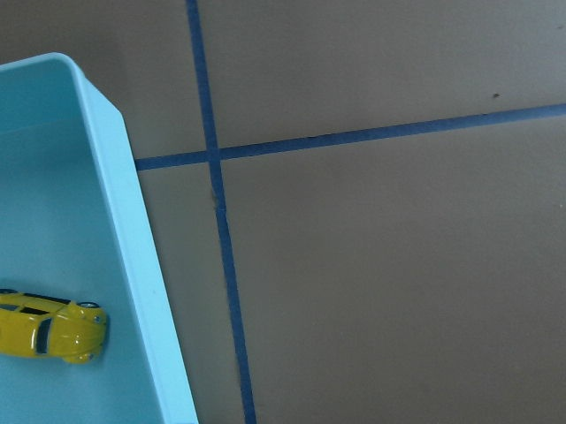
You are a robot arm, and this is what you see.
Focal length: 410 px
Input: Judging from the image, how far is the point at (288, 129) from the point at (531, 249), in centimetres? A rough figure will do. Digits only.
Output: 25
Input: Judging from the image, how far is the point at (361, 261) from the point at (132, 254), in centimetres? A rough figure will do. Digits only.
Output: 20
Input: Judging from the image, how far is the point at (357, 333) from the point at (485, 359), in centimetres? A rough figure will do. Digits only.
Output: 12
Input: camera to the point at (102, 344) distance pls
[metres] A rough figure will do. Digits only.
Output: 0.36
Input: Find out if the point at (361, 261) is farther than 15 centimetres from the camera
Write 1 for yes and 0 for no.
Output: 1
